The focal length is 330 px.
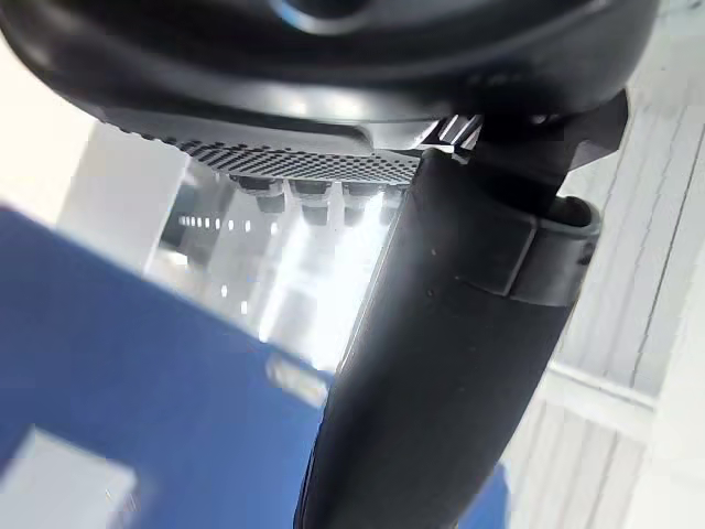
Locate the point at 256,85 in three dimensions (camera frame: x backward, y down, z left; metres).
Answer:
(-0.041, -0.025, 0.014)

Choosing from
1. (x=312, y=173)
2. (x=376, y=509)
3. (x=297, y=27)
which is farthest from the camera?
(x=312, y=173)

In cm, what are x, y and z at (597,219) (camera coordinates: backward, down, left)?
(-4.5, -0.9, -3.2)

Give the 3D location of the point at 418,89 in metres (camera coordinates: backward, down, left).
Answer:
(-0.041, -0.024, -0.007)

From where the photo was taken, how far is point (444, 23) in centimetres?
3.4

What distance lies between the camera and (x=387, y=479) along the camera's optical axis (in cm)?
5.9

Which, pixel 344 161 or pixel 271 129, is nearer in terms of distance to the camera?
pixel 271 129

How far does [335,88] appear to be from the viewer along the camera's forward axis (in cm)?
4.1

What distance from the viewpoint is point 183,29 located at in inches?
1.37

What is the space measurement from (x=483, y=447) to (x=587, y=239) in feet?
0.12

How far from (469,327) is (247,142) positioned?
5.0 cm

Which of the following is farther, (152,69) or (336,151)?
(336,151)

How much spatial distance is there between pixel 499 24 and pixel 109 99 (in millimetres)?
49

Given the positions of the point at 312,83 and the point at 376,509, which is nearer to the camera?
the point at 312,83

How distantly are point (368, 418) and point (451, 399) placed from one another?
1.5cm

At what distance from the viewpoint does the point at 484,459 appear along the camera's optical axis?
5.6 cm

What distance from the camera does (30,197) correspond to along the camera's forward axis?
0.32 meters

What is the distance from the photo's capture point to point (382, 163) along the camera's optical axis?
82 mm

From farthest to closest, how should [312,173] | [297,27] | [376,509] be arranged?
[312,173], [376,509], [297,27]

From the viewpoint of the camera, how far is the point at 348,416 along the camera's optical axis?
61 mm

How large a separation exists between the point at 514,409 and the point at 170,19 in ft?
0.23

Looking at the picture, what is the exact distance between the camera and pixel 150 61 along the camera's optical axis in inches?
1.50
